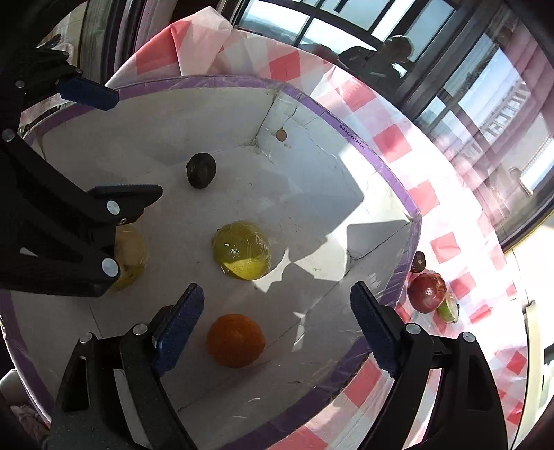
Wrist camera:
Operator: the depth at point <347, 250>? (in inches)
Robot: approx. 10.7 in
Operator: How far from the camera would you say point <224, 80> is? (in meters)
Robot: approx. 0.189 m
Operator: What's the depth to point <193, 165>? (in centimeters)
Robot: approx. 21.8 cm
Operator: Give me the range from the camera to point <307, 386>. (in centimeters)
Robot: approx. 8.0 cm
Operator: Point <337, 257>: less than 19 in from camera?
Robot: yes
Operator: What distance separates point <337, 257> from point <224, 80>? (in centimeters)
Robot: approx. 25.4 cm
